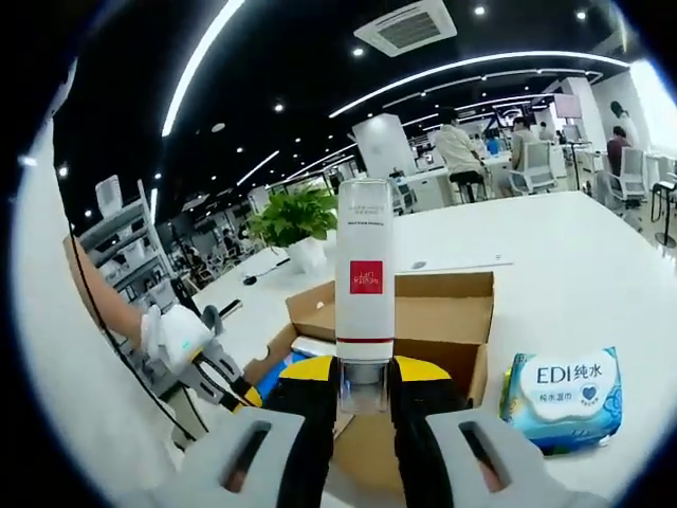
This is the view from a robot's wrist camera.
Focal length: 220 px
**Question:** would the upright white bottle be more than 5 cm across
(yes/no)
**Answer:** no

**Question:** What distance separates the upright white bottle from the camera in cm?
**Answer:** 10.3 cm

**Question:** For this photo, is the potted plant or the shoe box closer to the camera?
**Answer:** the shoe box

